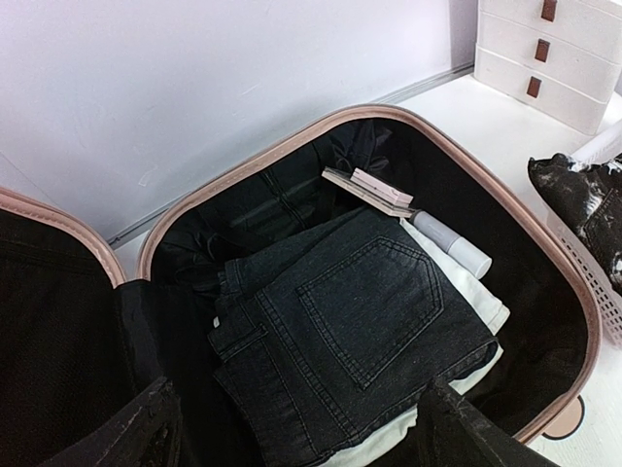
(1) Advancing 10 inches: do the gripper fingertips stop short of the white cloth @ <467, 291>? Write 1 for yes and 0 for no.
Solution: 0
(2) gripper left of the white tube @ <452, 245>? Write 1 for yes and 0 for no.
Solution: 1
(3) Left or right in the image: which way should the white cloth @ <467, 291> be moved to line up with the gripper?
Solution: left
